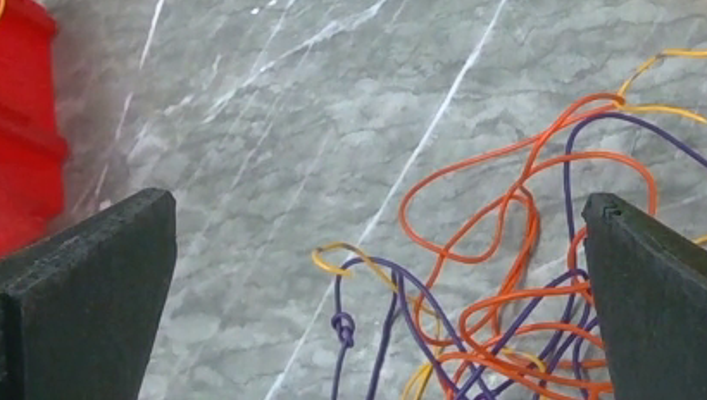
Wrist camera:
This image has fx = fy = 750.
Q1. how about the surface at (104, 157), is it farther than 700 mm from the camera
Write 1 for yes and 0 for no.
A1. 0

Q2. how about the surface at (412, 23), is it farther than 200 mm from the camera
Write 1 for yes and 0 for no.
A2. 1

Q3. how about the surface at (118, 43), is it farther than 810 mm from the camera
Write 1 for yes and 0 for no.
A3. 0

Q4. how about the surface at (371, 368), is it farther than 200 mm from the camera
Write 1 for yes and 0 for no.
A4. 1

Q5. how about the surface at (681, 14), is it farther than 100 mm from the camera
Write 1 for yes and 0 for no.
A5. 1

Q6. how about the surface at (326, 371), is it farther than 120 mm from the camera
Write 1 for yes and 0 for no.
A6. 1

